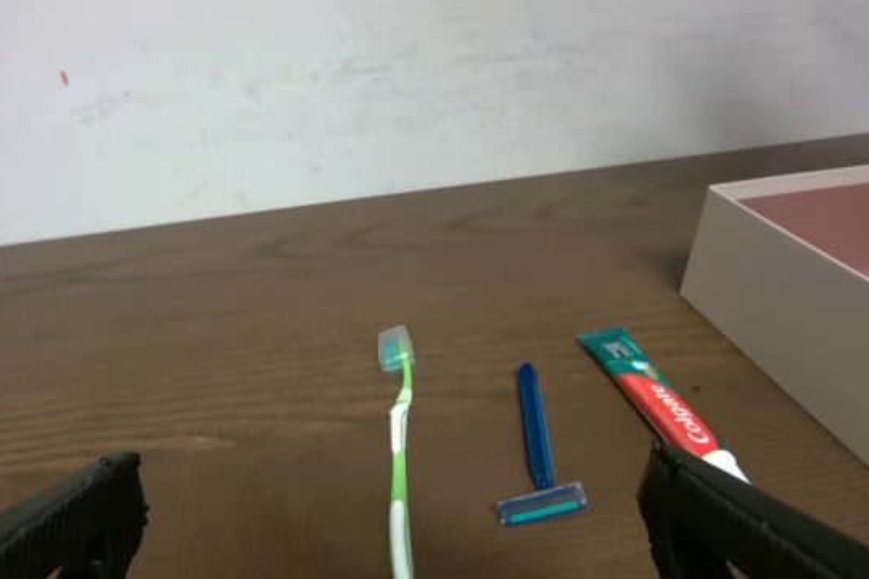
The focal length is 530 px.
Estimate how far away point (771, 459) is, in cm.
28.1
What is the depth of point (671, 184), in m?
0.588
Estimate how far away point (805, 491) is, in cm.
26.5
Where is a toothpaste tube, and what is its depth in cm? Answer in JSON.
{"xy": [609, 344], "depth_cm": 35.1}
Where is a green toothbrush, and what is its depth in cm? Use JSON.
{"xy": [395, 340], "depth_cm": 37.4}
